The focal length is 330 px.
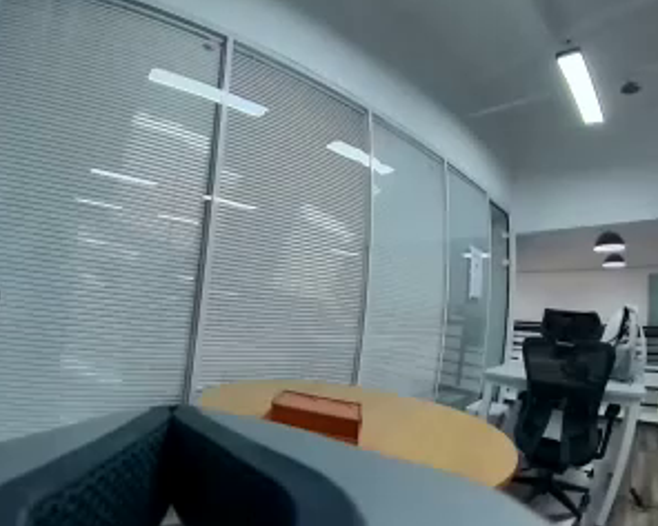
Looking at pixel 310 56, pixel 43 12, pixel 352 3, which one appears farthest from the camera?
pixel 352 3

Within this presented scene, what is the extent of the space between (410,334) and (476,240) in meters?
1.543

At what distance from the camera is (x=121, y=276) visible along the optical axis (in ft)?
3.664

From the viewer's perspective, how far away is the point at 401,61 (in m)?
2.753

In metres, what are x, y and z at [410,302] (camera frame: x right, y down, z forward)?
(0.587, 0.284, 2.575)

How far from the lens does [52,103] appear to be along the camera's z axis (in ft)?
2.934

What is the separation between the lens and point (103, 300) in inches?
41.78

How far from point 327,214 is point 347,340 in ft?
2.456

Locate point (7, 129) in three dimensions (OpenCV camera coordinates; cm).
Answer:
(-110.5, -50.4, 77.2)

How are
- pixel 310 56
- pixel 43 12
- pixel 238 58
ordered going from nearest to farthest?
pixel 43 12, pixel 238 58, pixel 310 56

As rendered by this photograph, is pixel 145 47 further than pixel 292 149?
No

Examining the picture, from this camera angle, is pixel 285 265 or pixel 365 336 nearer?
pixel 285 265

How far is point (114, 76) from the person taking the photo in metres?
1.082

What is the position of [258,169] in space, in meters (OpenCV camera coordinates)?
(-0.323, -0.459, 1.604)

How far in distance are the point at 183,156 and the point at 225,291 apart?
0.640 m

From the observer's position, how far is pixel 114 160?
1091 mm

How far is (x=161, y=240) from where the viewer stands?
1243 millimetres

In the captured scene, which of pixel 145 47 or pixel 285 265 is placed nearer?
pixel 145 47

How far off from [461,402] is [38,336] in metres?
3.661

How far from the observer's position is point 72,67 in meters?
0.945

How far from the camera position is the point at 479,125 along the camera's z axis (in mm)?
3926

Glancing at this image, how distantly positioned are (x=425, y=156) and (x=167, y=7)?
2.247 m

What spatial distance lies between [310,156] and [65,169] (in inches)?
50.50
